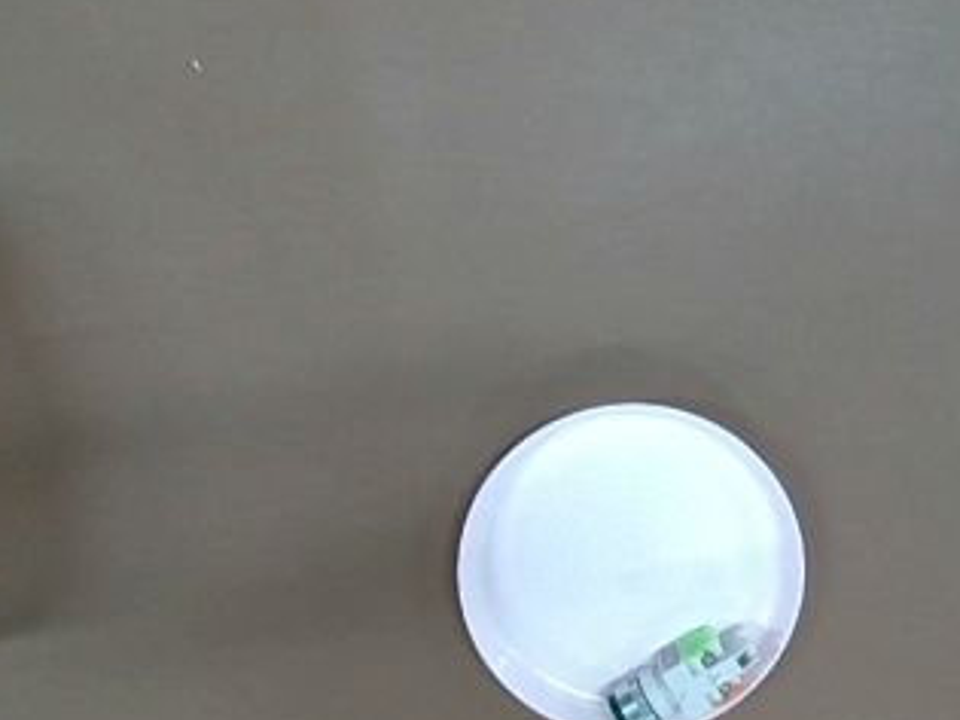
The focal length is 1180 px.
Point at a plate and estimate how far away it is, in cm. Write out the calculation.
Position in the image: (626, 526)
Edges: (458, 570), (803, 570)
Span in the image = 803 − 458 = 345 px
Physical span ≈ 18.5 cm
Depth = focal length × physical span ÷ span in the image = 1180 × 18.5 ÷ 345 = 63.3 cm
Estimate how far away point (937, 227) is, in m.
0.617
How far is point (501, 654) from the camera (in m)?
0.642
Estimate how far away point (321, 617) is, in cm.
65.4
